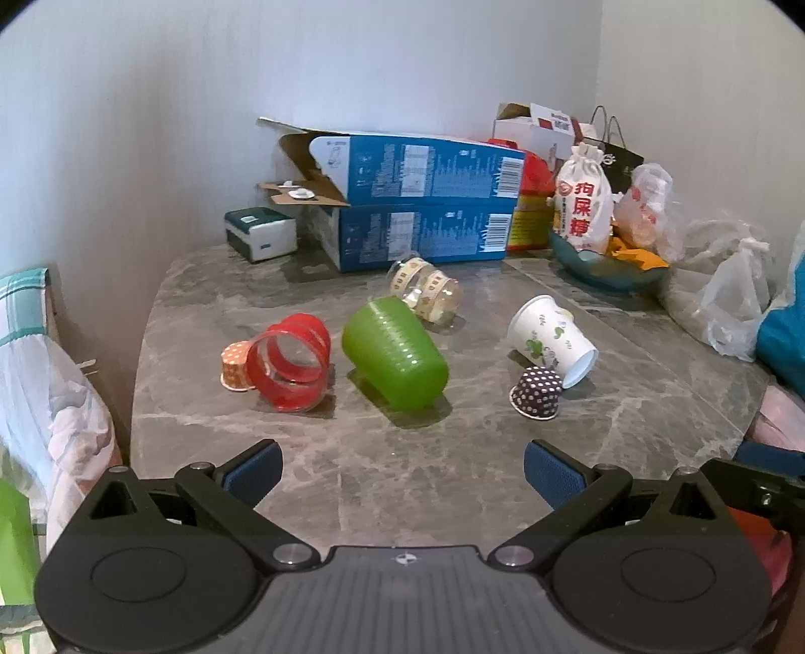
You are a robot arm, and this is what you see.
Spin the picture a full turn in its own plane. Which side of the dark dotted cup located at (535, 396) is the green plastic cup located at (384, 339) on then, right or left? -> Left
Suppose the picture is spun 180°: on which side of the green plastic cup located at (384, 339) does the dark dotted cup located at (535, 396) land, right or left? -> Left
